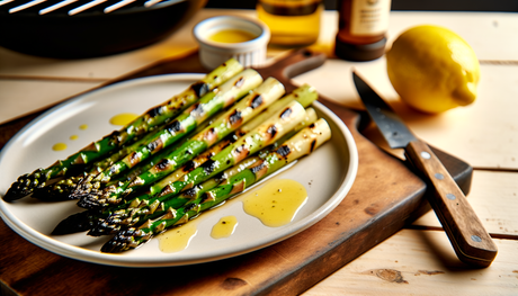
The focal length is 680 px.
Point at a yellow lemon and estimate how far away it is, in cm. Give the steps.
Pixel: (432, 69)
Edges: (392, 45), (475, 93)
Apparent size = √((475 - 392)² + (93 - 45)²) = 96 px
Physical size ≈ 6.8 cm
Depth = focal length × physical size / apparent size = 680 × 6.8 / 96 = 48.2 cm
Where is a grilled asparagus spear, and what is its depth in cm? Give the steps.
Pixel: (100, 215)
Edges: (53, 233), (316, 93)
Apparent size = √((316 - 53)² + (233 - 93)²) = 298 px
Physical size ≈ 17.2 cm
Depth = focal length × physical size / apparent size = 680 × 17.2 / 298 = 39.2 cm
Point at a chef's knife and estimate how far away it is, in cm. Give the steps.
Pixel: (436, 178)
Edges: (353, 72), (490, 263)
Apparent size = √((490 - 353)² + (263 - 72)²) = 235 px
Physical size ≈ 14.3 cm
Depth = focal length × physical size / apparent size = 680 × 14.3 / 235 = 41.4 cm
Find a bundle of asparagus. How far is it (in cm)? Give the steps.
Pixel: (125, 133)
Edges: (3, 198), (242, 68)
Apparent size = √((242 - 3)² + (198 - 68)²) = 272 px
Physical size ≈ 17.8 cm
Depth = focal length × physical size / apparent size = 680 × 17.8 / 272 = 44.5 cm
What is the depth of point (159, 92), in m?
0.522
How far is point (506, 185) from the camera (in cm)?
45.9
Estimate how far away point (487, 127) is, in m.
0.513
